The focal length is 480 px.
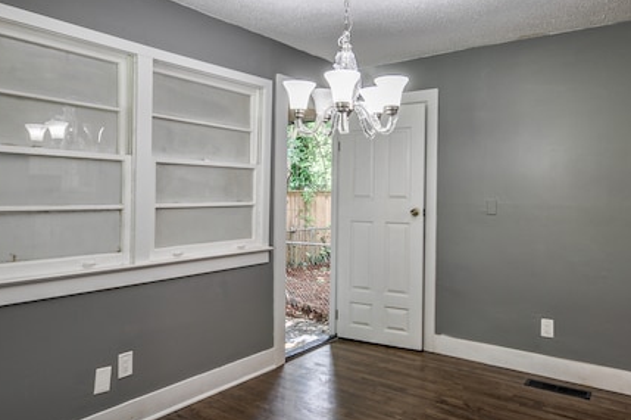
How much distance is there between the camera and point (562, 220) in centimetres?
330

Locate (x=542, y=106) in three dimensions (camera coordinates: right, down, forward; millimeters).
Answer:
(1631, -741, 3363)

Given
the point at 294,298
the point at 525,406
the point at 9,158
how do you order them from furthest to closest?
the point at 294,298 → the point at 525,406 → the point at 9,158

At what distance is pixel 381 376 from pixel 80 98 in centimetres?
258

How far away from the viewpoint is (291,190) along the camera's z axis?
27.4ft

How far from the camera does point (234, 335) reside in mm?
3281

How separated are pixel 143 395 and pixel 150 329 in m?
0.36

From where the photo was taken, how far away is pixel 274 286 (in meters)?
3.57

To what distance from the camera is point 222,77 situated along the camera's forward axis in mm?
3151

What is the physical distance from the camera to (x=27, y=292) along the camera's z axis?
2241mm

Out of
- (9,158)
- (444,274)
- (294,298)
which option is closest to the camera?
(9,158)

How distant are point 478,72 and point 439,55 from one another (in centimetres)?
38

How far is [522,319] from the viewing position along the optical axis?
11.4 ft

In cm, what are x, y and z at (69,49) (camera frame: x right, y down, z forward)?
(-123, -81, 242)

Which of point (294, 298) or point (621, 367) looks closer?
point (621, 367)

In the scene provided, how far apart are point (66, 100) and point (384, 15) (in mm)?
1908

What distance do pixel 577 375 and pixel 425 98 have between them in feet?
7.62

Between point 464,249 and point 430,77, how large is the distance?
1429 mm

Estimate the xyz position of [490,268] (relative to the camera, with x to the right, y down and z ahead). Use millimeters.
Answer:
(1334, 446, 3601)

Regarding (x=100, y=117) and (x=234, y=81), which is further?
(x=234, y=81)

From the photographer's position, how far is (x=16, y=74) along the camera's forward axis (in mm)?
2239

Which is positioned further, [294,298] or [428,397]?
[294,298]

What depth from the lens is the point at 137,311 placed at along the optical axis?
272cm
